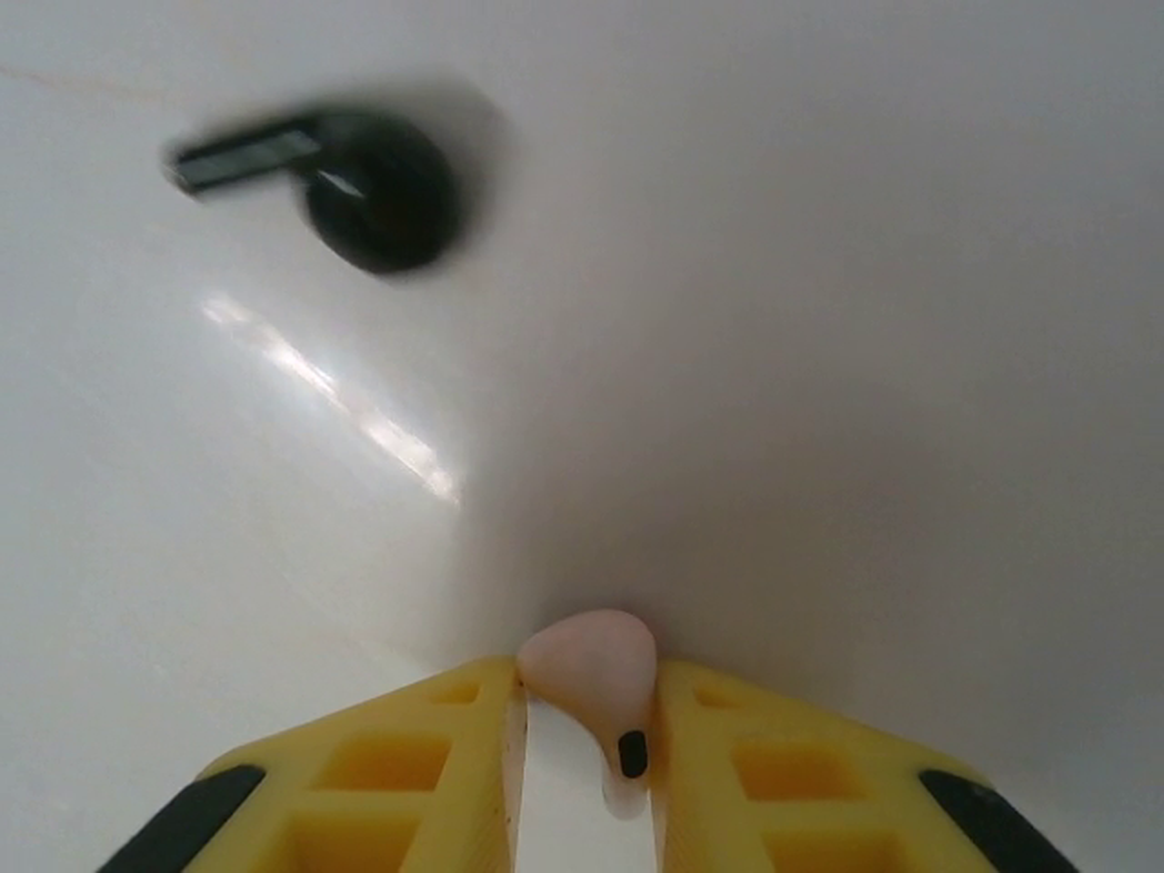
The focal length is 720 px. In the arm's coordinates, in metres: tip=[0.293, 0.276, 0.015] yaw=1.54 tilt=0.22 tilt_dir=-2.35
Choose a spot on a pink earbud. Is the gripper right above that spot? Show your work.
Pink earbud: at (586, 652)
Spot straight below the gripper: (588, 692)
Error right in the image ≈ 0.001 m
Error up in the image ≈ 0.011 m
Image right, in the arm's axes = (cos(yaw), sin(yaw)) = (cos(1.54), sin(1.54)) = (0.031, 1.000)
Image up, in the arm's axes = (-sin(yaw), cos(yaw)) = (-1.000, 0.031)
Move = error right × image right + error up × image up = 0.001 × (0.031, 1.000) + 0.011 × (-1.000, 0.031) = (-0.011, 0.001) m
Target = tip + move = (0.293, 0.276) + (-0.011, 0.001) = (0.282, 0.277) m
Distance to move = √((-0.011)² + 0.001²) = 0.011 m
Lined up (within 0.02 m)? 0.011 < 0.02, so yes
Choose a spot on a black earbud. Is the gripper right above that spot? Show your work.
Black earbud: at (355, 182)
Spot straight below the gripper: (588, 692)
Error right in the image ≈ -0.022 m
Error up in the image ≈ 0.062 m
Image right, in the arm's axes = (cos(yaw), sin(yaw)) = (cos(1.54), sin(1.54)) = (0.031, 1.000)
Image up, in the arm's axes = (-sin(yaw), cos(yaw)) = (-1.000, 0.031)
Move = error right × image right + error up × image up = -0.022 × (0.031, 1.000) + 0.062 × (-1.000, 0.031) = (-0.063, -0.020) m
Target = tip + move = (0.293, 0.276) + (-0.063, -0.020) = (0.230, 0.256) m
Distance to move = √((-0.063)² + (-0.020)²) = 0.066 m
Lined up (within 0.02 m)? 0.066 ≥ 0.02, so no
